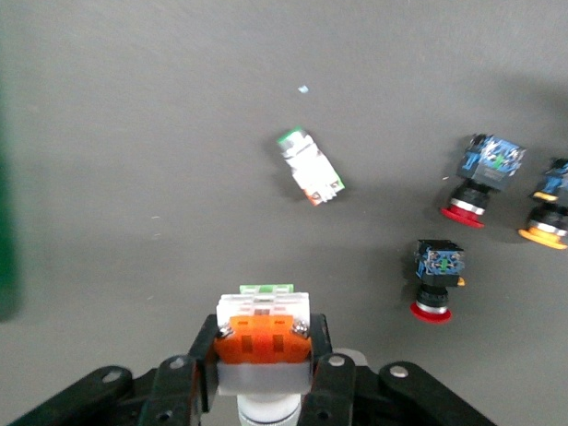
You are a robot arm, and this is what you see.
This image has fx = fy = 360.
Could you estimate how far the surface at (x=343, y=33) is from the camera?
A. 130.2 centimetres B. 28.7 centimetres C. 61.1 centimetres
B
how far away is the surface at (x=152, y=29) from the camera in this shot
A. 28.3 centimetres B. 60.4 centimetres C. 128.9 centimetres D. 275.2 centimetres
A
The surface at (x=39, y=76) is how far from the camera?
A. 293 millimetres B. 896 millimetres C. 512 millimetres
A
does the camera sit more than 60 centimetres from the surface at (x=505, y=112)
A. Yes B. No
B
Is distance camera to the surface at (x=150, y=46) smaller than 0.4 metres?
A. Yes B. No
A
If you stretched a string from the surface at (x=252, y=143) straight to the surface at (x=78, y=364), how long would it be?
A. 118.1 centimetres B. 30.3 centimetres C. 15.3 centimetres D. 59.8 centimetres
B
